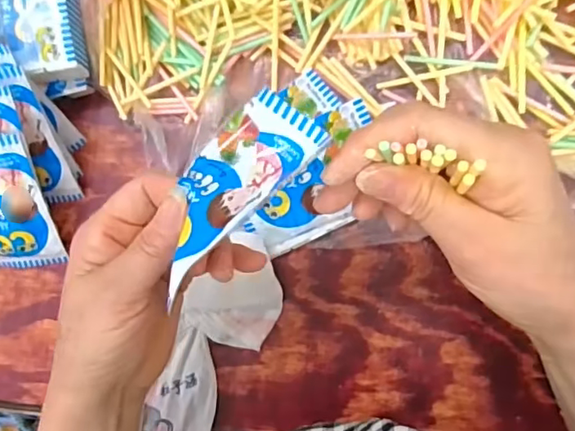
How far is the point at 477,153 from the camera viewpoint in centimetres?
22.3

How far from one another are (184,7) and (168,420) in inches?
11.23

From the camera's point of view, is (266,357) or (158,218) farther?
(266,357)

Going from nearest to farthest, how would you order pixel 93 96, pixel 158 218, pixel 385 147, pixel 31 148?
pixel 385 147 → pixel 158 218 → pixel 31 148 → pixel 93 96

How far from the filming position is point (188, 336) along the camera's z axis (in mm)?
393

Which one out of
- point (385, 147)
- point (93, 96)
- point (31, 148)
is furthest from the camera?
point (93, 96)

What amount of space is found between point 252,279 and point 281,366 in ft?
0.231

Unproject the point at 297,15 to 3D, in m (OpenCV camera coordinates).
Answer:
(0.005, -0.134, 0.389)

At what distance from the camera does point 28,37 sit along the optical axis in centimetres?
35.9

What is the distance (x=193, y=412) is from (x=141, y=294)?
0.158m

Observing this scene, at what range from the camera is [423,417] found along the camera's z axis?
38.8 centimetres

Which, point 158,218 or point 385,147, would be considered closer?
point 385,147

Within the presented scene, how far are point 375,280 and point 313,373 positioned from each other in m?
0.078

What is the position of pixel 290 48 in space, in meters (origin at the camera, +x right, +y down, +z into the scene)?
(0.000, -0.113, 0.394)

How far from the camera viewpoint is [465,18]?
389 mm

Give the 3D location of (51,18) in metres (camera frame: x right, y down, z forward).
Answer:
(-0.152, -0.126, 0.358)

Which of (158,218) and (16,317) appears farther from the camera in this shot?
(16,317)

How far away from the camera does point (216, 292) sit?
0.377 m

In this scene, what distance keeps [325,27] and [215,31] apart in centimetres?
7.5

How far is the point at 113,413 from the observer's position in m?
0.288

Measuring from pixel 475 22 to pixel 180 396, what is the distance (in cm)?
32.1

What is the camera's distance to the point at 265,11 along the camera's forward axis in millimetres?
386

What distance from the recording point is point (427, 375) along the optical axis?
38.9 centimetres
